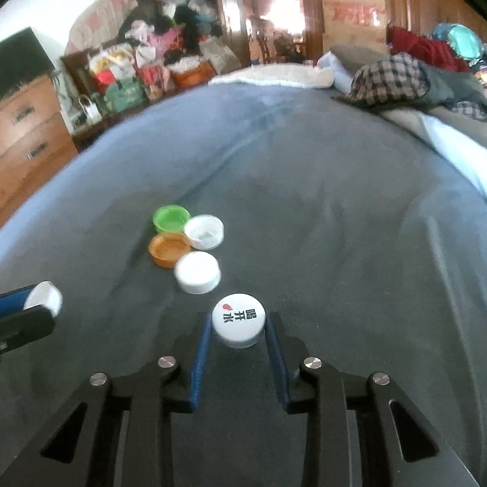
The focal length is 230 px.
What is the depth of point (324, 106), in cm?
39.8
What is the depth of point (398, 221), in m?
0.176
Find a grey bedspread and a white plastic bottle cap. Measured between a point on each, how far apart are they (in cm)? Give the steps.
Grey bedspread: pixel (382, 259), depth ≈ 15.3 cm
White plastic bottle cap: pixel (238, 317), depth ≈ 11.1 cm
Gap in the image plane ≈ 11.6 cm
Depth gap = 15.3 - 11.1 = 4.2 cm
Total distance = sqrt(gap in the image plane^2 + depth gap^2) = sqrt(11.6^2 + 4.2^2) = 12.3 cm
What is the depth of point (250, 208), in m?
0.200
